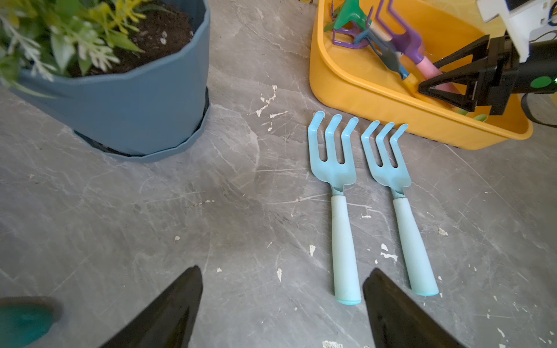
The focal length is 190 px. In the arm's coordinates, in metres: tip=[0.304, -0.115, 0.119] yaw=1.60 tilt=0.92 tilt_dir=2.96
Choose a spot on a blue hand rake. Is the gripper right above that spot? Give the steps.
Blue hand rake: at (335, 173)
Going straight down, the gripper lands at: (251, 270)
Gap right in the picture ≈ 0.102 m
Gap up in the picture ≈ 0.104 m
Picture right, in the arm's axes = (cos(yaw), sin(yaw)) = (cos(1.60), sin(1.60)) = (-0.029, 1.000)
Picture up, in the arm's axes = (-sin(yaw), cos(yaw)) = (-1.000, -0.029)
Move = gap right · picture right + gap up · picture up = 0.102 · (-0.029, 1.000) + 0.104 · (-1.000, -0.029) = (-0.107, 0.099) m
Goal = tip + move = (0.304, -0.115) + (-0.107, 0.099) = (0.197, -0.016) m
Length of the move = √((-0.107)² + 0.099²) = 0.146 m
Lined up (within 0.02 m)? 0.146 ≥ 0.02, so no
